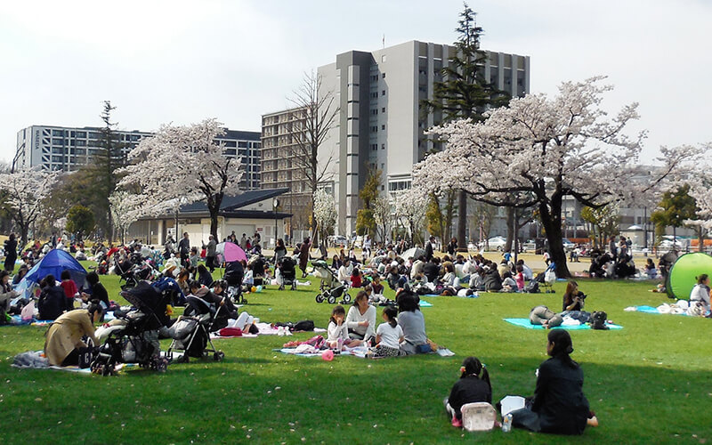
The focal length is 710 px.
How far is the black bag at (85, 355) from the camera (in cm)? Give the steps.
Edges: (86, 346), (86, 368)
Real size ≈ 30.0 cm
Apparent size = 368 − 346 = 22 px
Distance from the camera = focal length × real size / apparent size = 710 × 30.0 / 22 = 968.2 cm
